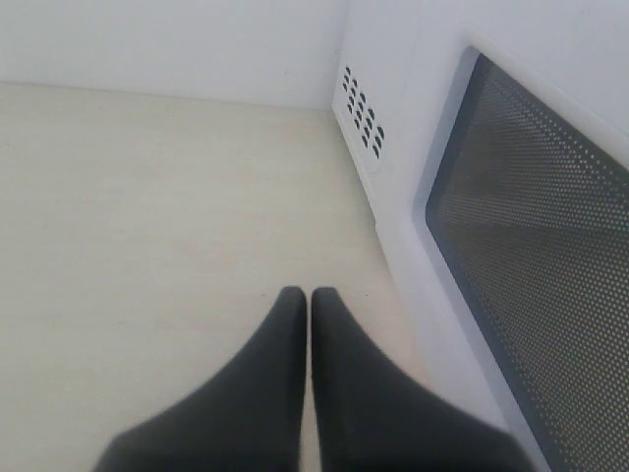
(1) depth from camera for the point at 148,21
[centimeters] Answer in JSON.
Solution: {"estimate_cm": 59.3}
